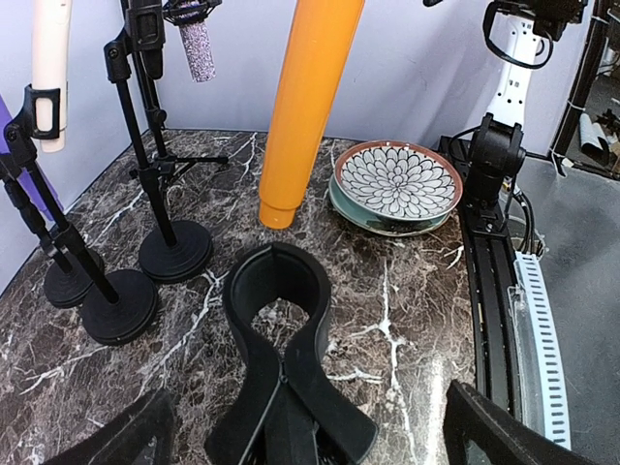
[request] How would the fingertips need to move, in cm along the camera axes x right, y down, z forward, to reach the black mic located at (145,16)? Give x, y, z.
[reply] -14.8, -25.6, 14.8
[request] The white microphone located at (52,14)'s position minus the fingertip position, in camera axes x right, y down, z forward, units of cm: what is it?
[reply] -18.8, -21.7, 6.7
